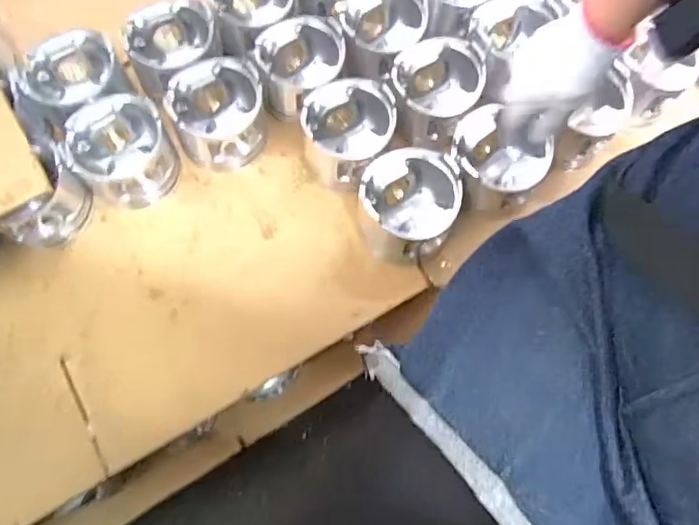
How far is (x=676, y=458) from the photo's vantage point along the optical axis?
0.847 feet

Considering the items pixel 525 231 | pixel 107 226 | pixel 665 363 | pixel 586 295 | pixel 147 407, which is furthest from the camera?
pixel 107 226

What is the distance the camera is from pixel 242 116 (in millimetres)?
610

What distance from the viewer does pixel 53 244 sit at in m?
0.620

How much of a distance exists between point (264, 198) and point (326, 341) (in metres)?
0.201

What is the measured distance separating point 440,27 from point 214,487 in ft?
2.330

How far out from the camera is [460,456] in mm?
302

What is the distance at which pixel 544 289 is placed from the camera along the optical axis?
0.334 meters

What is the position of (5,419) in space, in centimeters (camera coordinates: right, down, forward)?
(-37.8, 17.2, 58.2)

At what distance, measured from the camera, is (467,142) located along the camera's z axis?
62.7 cm

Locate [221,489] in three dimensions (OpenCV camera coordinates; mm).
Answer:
(-185, 328, 765)

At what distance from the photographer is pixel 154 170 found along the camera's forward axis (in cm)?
60.7

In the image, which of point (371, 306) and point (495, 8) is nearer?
point (371, 306)

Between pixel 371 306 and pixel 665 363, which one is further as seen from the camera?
pixel 371 306

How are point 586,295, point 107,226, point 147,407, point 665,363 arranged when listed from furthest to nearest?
point 107,226, point 147,407, point 586,295, point 665,363

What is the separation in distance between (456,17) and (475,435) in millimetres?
573

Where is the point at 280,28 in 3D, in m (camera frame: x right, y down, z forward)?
(-0.086, -0.293, 0.664)

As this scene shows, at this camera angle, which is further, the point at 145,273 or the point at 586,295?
the point at 145,273

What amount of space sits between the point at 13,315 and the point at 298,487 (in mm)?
444

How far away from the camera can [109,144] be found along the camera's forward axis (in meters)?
0.645

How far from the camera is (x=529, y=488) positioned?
29.8 cm

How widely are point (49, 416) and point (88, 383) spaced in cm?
5.1

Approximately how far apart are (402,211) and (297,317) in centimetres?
17.5
